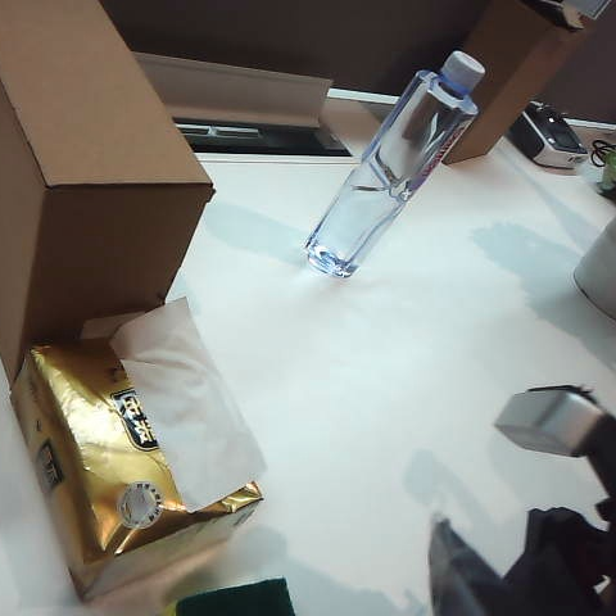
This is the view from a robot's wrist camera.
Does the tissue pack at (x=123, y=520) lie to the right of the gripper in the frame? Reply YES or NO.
NO
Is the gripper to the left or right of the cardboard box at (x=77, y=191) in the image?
right
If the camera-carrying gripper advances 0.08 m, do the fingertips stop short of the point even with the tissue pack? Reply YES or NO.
YES
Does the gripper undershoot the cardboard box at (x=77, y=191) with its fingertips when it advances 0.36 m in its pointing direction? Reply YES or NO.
NO
